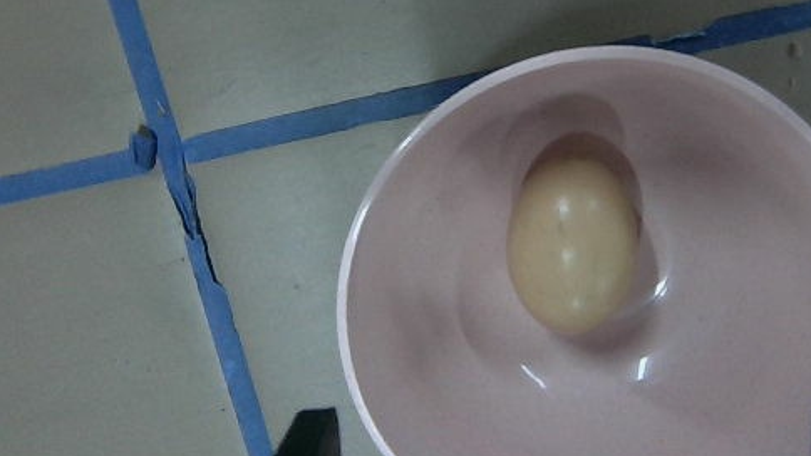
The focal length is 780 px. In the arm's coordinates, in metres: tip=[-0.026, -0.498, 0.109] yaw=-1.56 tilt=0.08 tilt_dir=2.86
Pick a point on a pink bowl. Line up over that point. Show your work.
Pink bowl: pixel (657, 430)
Where the gripper would land: (557, 286)
Error right in the image ≈ 0.034 m
Error up in the image ≈ -0.056 m
Image right, in the arm's axes = (cos(yaw), sin(yaw)) = (cos(-1.56), sin(-1.56)) = (0.011, -1.000)
Image up, in the arm's axes = (-sin(yaw), cos(yaw)) = (1.000, 0.011)
Move = error right · image right + error up · image up = 0.034 · (0.011, -1.000) + (-0.056) · (1.000, 0.011) = (-0.056, -0.035) m
Target = tip + move = (-0.026, -0.498) + (-0.056, -0.035) = (-0.082, -0.533) m
Distance to move = √((-0.056)² + (-0.035)²) = 0.066 m
Already lined up (within 0.02 m)? 0.066 ≥ 0.02, so no
